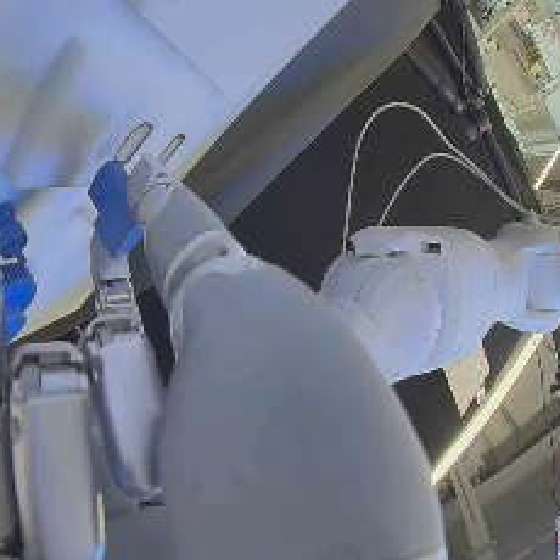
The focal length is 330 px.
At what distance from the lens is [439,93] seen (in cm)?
61.9

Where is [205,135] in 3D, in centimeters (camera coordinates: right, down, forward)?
(-4.4, -7.4, 19.7)

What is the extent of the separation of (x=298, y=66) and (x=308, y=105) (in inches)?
5.21

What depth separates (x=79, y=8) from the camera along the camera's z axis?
6.9 cm

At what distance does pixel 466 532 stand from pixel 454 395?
6.821 feet

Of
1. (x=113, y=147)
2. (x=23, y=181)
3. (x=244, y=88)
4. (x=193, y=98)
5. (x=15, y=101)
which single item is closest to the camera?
(x=15, y=101)

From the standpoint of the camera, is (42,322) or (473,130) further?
(473,130)

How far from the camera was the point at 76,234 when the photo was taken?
0.174m

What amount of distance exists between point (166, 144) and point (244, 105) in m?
0.081

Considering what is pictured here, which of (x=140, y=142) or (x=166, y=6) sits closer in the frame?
(x=166, y=6)

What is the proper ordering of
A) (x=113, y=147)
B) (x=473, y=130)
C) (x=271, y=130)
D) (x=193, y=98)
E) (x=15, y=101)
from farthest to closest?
(x=473, y=130), (x=271, y=130), (x=193, y=98), (x=113, y=147), (x=15, y=101)

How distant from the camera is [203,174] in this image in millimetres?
285

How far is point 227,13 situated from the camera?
11.8 cm

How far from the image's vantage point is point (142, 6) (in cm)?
8.3

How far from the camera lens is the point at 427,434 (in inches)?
43.29

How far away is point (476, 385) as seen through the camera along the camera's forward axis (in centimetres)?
114.7

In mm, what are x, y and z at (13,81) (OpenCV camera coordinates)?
(-72, -48, 66)

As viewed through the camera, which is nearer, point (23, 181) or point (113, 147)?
point (23, 181)

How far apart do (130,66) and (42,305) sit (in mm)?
188

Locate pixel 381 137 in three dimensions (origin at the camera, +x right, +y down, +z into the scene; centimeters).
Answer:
(24.8, -26.8, 75.8)

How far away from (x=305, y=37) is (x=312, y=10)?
0.028m

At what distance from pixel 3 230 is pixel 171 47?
0.090 metres

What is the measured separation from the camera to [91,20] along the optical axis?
7.6cm
